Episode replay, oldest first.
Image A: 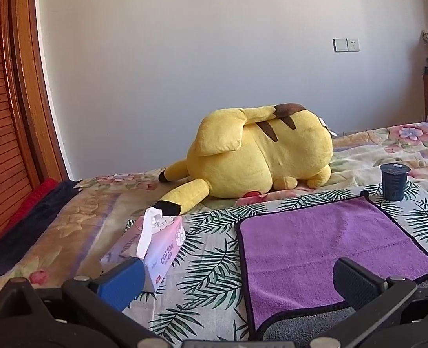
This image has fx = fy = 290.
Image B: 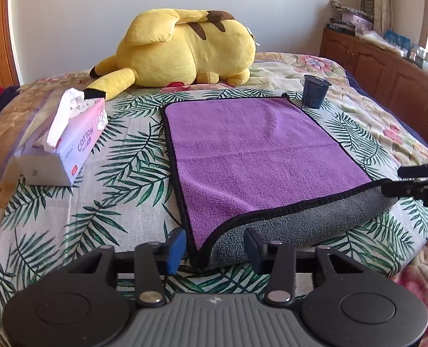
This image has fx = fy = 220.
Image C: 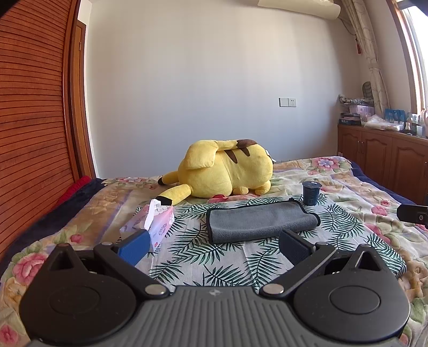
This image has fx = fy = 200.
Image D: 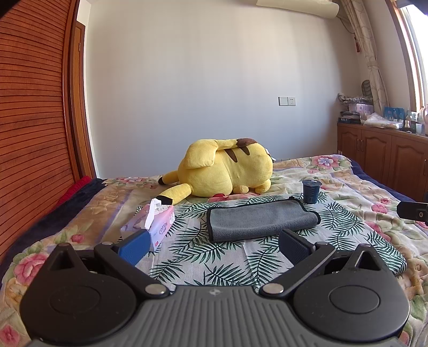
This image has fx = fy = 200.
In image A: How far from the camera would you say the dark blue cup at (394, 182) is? roughly 20.3 inches
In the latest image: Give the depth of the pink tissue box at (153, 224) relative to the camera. roughly 17.8 inches
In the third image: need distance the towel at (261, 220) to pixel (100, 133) roughly 70.8 inches
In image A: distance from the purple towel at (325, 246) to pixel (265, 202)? roughly 8.6 inches
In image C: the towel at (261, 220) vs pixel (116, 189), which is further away pixel (116, 189)
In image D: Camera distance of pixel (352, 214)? roughly 19.9 inches
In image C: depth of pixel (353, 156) roughly 61.8 inches
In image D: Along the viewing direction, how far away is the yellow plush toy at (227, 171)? roughly 30.6 inches
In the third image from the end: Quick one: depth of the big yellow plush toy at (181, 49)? roughly 19.0 inches
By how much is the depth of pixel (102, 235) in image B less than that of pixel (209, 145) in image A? 19.7 inches
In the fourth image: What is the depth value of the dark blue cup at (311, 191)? roughly 23.4 inches
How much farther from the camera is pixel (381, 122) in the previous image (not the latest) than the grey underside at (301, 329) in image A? 35.6 inches
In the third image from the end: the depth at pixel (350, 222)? roughly 8.0 inches
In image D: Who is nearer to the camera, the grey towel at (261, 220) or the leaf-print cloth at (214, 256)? the leaf-print cloth
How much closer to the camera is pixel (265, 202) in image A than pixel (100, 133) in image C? 42.4 inches
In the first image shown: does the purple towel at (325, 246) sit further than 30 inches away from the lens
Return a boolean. false
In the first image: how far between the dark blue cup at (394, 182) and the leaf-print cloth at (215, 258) roughly 15.4 inches
